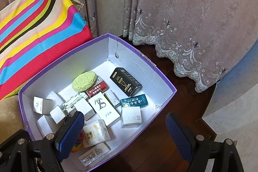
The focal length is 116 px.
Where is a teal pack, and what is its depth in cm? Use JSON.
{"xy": [134, 101], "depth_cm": 30.5}
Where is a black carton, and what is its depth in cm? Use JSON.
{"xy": [126, 81], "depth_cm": 32.6}
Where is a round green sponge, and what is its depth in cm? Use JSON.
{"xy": [84, 82], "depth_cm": 30.5}
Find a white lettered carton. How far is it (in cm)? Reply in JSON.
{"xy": [104, 109], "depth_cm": 28.0}
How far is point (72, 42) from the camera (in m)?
0.301
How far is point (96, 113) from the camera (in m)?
0.283
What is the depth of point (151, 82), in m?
0.297
